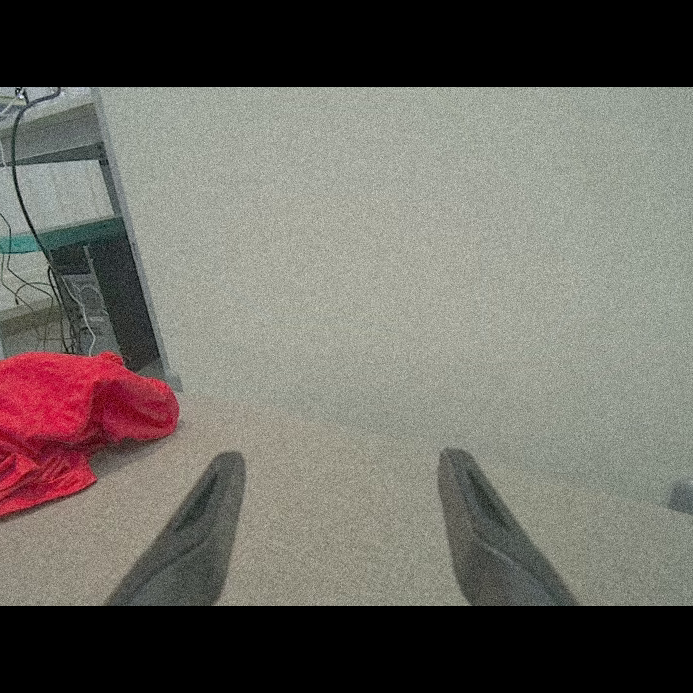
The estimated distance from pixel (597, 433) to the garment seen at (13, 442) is 642 millimeters.
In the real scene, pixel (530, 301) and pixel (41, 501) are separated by 568 millimeters, point to point.
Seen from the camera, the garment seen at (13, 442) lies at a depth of 380 millimeters.
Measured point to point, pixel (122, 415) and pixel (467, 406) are 466 millimeters apart.
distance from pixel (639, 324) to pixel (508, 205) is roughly 203 millimeters
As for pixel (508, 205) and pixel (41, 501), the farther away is pixel (508, 205).
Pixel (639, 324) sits 559 millimeters from the camera.
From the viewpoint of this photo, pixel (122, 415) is 440 millimeters away.
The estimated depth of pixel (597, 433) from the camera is 614 millimeters.
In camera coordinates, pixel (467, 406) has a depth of 702 millimeters.
